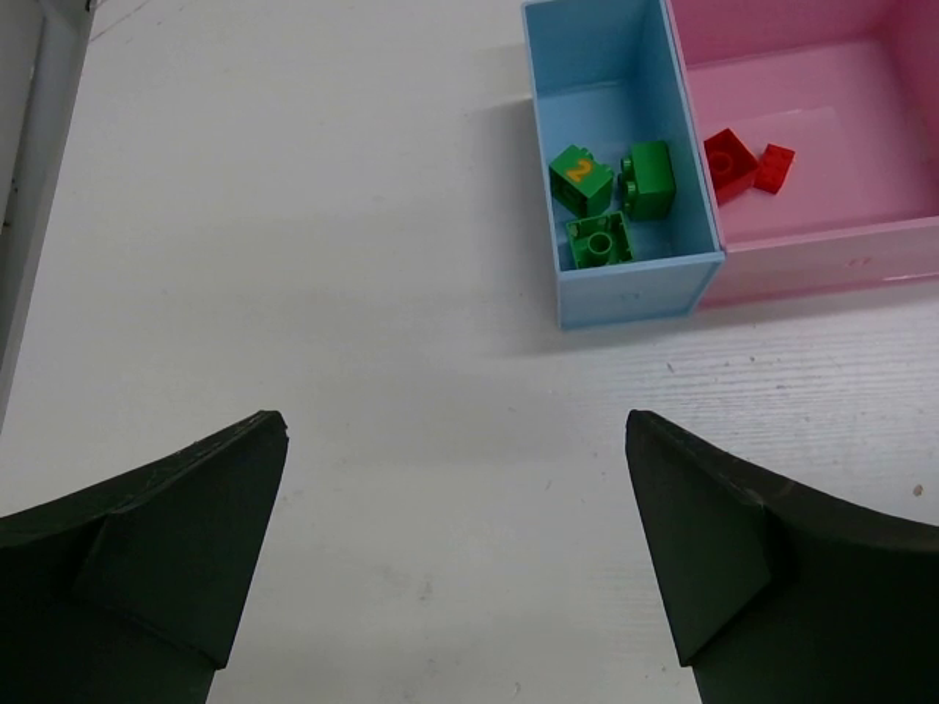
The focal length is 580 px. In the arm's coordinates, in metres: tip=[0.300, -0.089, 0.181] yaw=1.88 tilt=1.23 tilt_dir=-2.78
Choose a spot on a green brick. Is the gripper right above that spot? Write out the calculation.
Green brick: pixel (581, 182)
Where the gripper would land: (510, 493)
Gap right in the image ≈ 0.047 m
Gap up in the image ≈ 0.161 m
Image right, in the arm's axes = (cos(yaw), sin(yaw)) = (cos(1.88), sin(1.88)) = (-0.304, 0.953)
Image up, in the arm's axes = (-sin(yaw), cos(yaw)) = (-0.953, -0.304)
Move = gap right × image right + gap up × image up = 0.047 × (-0.304, 0.953) + 0.161 × (-0.953, -0.304) = (-0.168, -0.004) m
New position = tip + move = (0.300, -0.089) + (-0.168, -0.004) = (0.132, -0.093) m
Distance to move = √((-0.168)² + (-0.004)²) = 0.168 m
Lined up (within 0.02 m)? 0.168 ≥ 0.02, so no
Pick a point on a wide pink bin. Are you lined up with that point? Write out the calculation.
Wide pink bin: pixel (829, 79)
Where the gripper would land: (510, 493)
Gap right in the image ≈ 0.202 m
Gap up in the image ≈ 0.239 m
Image right, in the arm's axes = (cos(yaw), sin(yaw)) = (cos(1.88), sin(1.88)) = (-0.304, 0.953)
Image up, in the arm's axes = (-sin(yaw), cos(yaw)) = (-0.953, -0.304)
Move = gap right × image right + gap up × image up = 0.202 × (-0.304, 0.953) + 0.239 × (-0.953, -0.304) = (-0.289, 0.120) m
New position = tip + move = (0.300, -0.089) + (-0.289, 0.120) = (0.011, 0.031) m
Distance to move = √((-0.289)² + 0.120²) = 0.313 m
Lined up (within 0.02 m)? 0.313 ≥ 0.02, so no
